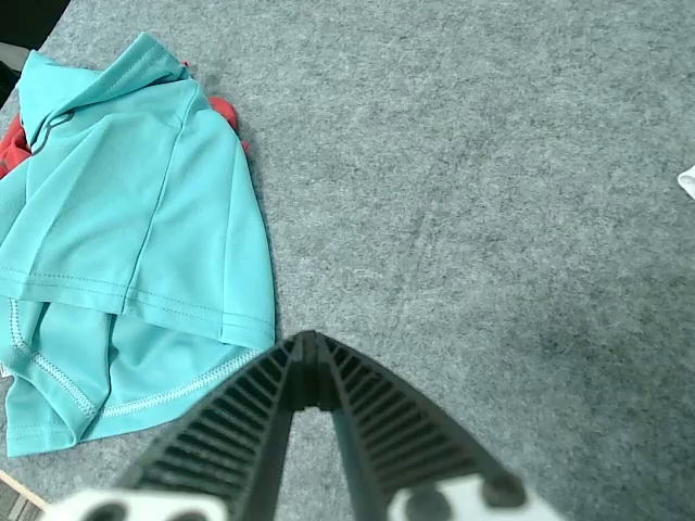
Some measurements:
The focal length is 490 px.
Input: Looking at this photo, what's the depth of point (464, 157), in mm?
Output: Point (464, 157) sits about 297 millimeters away.
Input: I need the actual distance from the red shirt @ (224, 111) to the crumpled teal shirt @ (129, 240), not the on-screen one. Answer in mm.
Output: Straight line: 111 millimeters.
Input: hey which is further back, point (634, 441) or the red shirt @ (224, 111)
Output: The red shirt @ (224, 111) is deeper.
